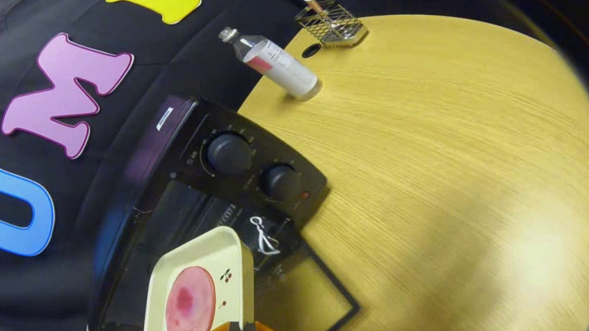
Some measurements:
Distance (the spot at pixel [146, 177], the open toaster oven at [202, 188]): 48mm
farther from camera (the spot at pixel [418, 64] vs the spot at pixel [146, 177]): the spot at pixel [418, 64]
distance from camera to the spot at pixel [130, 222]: 178mm
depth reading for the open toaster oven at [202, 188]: 205mm
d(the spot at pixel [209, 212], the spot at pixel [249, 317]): 126mm
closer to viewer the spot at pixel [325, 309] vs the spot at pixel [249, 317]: the spot at pixel [249, 317]
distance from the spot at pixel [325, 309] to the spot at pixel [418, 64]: 372mm
